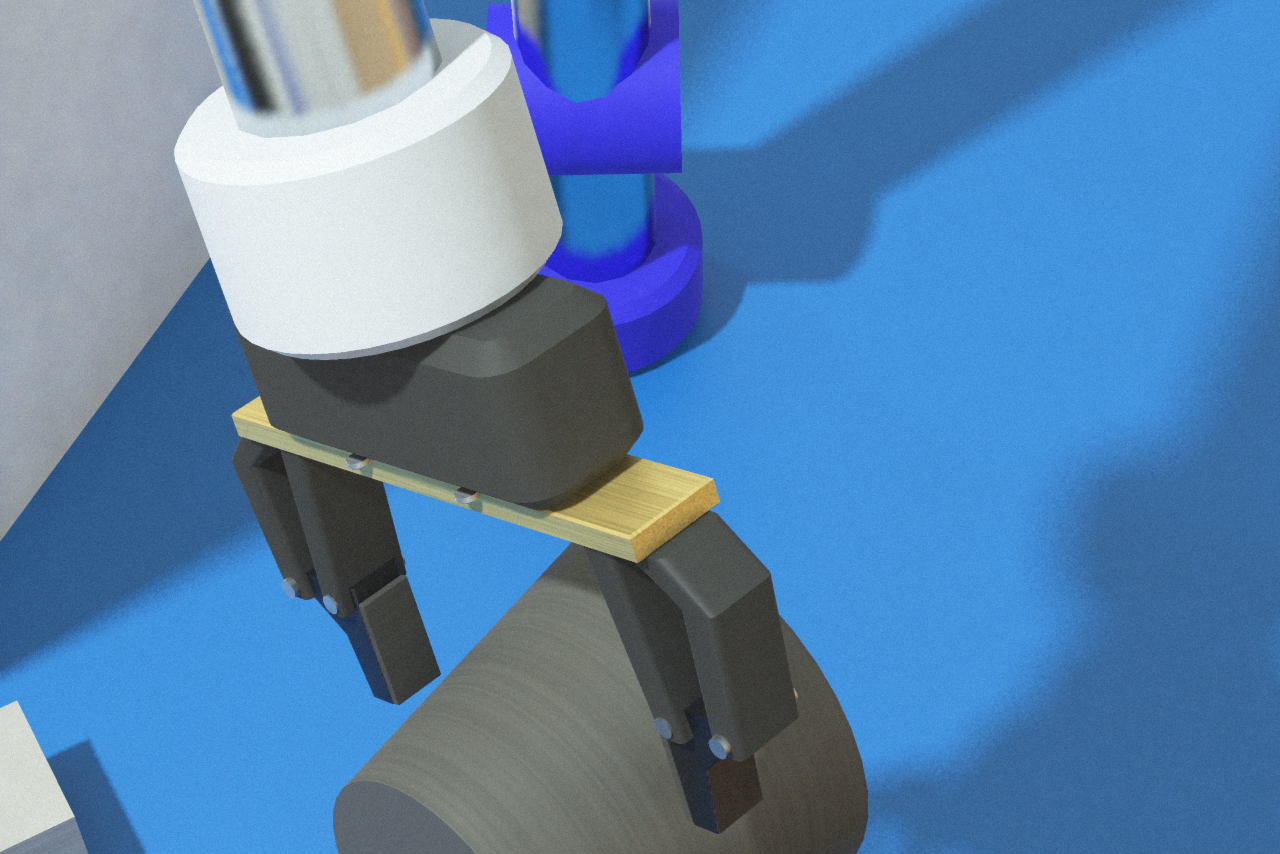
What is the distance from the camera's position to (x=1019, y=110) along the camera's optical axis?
1.08m

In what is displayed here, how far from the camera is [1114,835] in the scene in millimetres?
925

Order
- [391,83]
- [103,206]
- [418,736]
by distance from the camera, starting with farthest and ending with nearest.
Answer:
[103,206] > [418,736] > [391,83]

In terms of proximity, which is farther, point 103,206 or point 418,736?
point 103,206

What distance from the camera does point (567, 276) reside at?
999mm

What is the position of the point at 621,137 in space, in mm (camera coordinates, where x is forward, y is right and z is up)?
(933, -5, 85)

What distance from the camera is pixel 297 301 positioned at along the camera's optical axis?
1.885 feet

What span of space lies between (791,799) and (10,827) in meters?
0.33

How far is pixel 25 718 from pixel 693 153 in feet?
1.01

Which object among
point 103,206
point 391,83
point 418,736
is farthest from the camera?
point 103,206

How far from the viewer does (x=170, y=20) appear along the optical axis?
0.96 metres

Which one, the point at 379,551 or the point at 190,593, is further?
the point at 190,593

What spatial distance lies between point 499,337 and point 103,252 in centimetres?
43.4

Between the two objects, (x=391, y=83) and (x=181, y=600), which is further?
(x=181, y=600)

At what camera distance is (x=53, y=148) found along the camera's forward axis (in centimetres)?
92.7

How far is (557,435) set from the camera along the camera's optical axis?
22.80 inches

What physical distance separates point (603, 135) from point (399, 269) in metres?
0.37

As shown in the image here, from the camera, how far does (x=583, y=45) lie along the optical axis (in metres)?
0.91

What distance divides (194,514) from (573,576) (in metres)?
0.36

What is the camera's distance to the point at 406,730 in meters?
0.65

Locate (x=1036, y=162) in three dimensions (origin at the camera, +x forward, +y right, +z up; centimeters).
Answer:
(106.7, 13.3, 8.9)

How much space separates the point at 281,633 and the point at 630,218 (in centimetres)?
16.6

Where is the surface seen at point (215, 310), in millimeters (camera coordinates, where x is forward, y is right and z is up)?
(1040, -139, 38)
